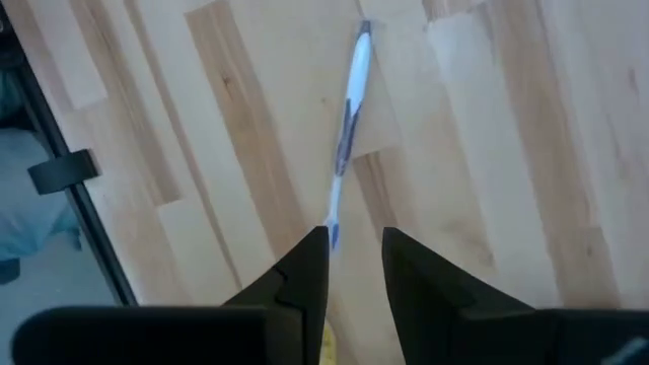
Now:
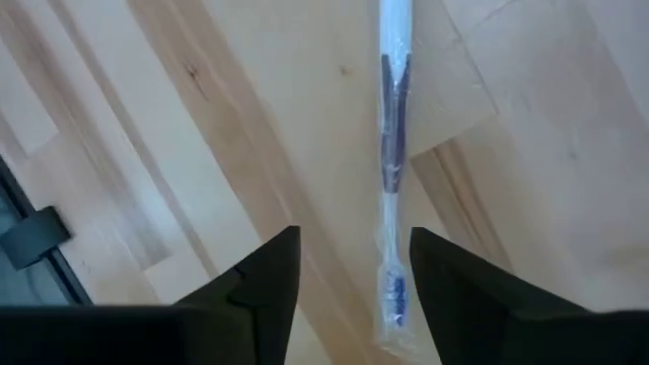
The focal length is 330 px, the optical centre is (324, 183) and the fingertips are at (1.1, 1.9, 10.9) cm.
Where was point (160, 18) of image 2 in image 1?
[210, 41]
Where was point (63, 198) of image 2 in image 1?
[98, 146]
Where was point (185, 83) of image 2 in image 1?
[218, 86]
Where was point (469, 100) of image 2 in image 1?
[388, 131]
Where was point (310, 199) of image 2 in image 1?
[289, 173]
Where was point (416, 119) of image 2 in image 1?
[359, 135]
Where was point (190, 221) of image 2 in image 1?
[202, 177]
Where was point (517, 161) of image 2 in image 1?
[407, 168]
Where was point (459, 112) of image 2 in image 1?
[382, 137]
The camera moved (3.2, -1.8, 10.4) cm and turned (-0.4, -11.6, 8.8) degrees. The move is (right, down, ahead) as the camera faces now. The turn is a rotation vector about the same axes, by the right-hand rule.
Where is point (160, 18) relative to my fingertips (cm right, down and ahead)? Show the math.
Match in image 1: (210, 41)
Lens distortion: small
Without the rotation = (210, 41) rotated by (0.4, 11.6, -8.8) degrees = (261, 59)
Disparity in x = 261 - 160 = 101 px
Pixels from centre = 261 - 324 = -63 px
Depth = (focal length · move right - pixels from centre · move ahead) / disparity = (330 · 3.2 - (-63) · 10.4) / 101 = (1056 - (-655.2)) / 101 = 1711.2 / 101 = 16.9 cm
Right of the camera = (x - centre x) · depth / focal length = (160 - 324) · 16.9 / 330 = -8.4 cm
Down from the camera = (y - centre y) · depth / focal length = (18 - 183) · 16.9 / 330 = -8.4 cm
From the fingertips = (right, down, depth) - fingertips = (-8.4, -8.4, 16.9) - (1.1, 1.9, 10.9) = (-9.5, -10.3, 6.0) cm
Between the fingers? no
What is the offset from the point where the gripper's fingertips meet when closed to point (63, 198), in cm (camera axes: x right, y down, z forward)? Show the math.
Match in image 1: (98, 146)
Lens distortion: small
Without the rotation = (98, 146) rotated by (0.4, 11.6, -8.8) degrees = (182, 174)
Disparity in x = 182 - 63 = 119 px
Pixels from centre = 182 - 324 = -142 px
Depth = (focal length · move right - pixels from centre · move ahead) / disparity = (330 · 3.2 - (-142) · 10.4) / 119 = (1056 - (-1476.8)) / 119 = 2532.8 / 119 = 21.3 cm
Right of the camera ≈ -17.1 cm
Down from the camera ≈ 1.0 cm
From the fingertips = (right, down, depth) - fingertips = (-17.1, 1.0, 21.3) - (1.1, 1.9, 10.9) = (-18.2, -0.9, 10.4) cm
Between the fingers? no
